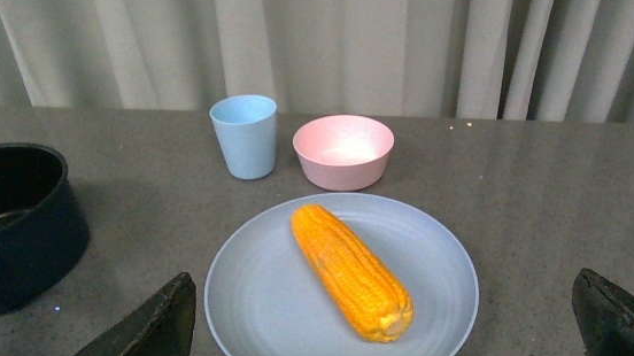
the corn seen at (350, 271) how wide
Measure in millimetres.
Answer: ~47 mm
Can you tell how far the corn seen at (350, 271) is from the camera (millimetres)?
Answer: ~359 mm
